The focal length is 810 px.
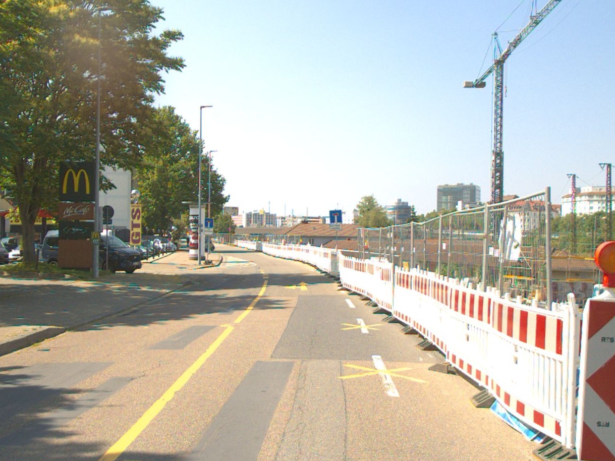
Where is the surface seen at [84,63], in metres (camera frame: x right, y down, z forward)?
(-8.57, -6.10, 30.86)

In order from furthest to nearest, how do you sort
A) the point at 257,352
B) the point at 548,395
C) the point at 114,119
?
the point at 114,119 → the point at 257,352 → the point at 548,395

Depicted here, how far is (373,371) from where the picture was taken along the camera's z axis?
9.91m

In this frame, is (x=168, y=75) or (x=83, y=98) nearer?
(x=83, y=98)

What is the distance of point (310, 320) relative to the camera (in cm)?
1638

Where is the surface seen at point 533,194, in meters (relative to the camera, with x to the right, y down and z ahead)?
(2.14, -0.32, 7.88)

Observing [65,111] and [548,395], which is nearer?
[548,395]

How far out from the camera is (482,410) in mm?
7719

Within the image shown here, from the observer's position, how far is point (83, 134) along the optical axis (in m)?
32.6

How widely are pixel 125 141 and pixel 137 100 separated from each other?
6.75 feet

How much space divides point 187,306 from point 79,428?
13.9 metres

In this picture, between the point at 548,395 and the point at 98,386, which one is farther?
the point at 98,386

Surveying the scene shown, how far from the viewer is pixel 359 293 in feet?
83.1

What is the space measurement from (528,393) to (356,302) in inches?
574

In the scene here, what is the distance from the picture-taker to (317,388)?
8.65 meters

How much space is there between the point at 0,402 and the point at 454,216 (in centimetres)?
773

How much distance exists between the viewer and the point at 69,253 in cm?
3307

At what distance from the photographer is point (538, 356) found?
22.0ft

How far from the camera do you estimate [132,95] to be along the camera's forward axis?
34.0 m

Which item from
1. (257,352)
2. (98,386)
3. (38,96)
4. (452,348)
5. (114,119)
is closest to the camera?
(98,386)

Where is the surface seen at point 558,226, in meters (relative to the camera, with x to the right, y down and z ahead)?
(2.12, -0.03, 7.07)

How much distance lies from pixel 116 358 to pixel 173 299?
13084mm

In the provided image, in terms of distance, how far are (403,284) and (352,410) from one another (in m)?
8.35
